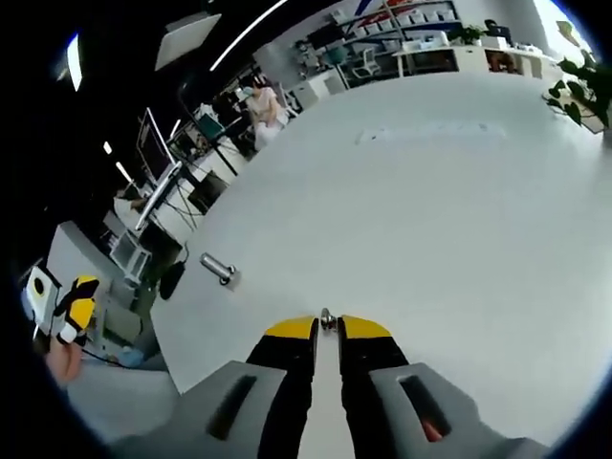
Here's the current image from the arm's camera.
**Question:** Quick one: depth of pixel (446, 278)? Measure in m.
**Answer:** 0.153 m.

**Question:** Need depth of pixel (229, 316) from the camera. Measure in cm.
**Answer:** 24.3 cm.

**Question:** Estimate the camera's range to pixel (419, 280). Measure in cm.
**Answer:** 16.6 cm.

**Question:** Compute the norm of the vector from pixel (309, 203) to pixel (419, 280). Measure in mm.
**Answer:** 212 mm.

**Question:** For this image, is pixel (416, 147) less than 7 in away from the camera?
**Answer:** No.

